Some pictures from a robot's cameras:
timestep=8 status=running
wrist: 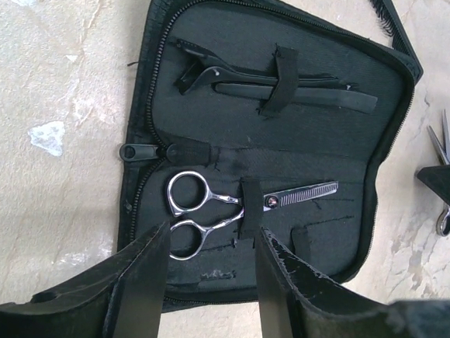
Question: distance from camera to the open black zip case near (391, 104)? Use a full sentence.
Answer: The open black zip case near (391, 104) is at a depth of 10.4 inches.

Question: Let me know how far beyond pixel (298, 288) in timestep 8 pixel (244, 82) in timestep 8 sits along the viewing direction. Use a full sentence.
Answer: Compared with pixel (298, 288) in timestep 8, pixel (244, 82) in timestep 8 is farther from the lens by 4.4 inches.

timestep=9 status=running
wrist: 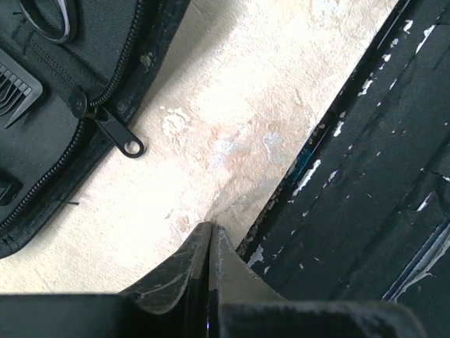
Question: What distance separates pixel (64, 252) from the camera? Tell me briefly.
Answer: The distance from the camera to pixel (64, 252) is 6.3 inches.

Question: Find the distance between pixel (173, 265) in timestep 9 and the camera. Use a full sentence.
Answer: The distance between the camera and pixel (173, 265) in timestep 9 comes out to 3.7 inches.

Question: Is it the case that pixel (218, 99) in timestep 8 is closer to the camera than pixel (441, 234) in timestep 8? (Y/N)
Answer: Y

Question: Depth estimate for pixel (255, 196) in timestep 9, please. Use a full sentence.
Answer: Pixel (255, 196) in timestep 9 has a depth from the camera of 5.8 inches.

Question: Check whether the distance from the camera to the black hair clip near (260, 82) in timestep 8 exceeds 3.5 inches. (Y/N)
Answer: Y

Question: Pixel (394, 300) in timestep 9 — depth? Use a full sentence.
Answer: The z-distance from the camera to pixel (394, 300) in timestep 9 is 5.6 inches.

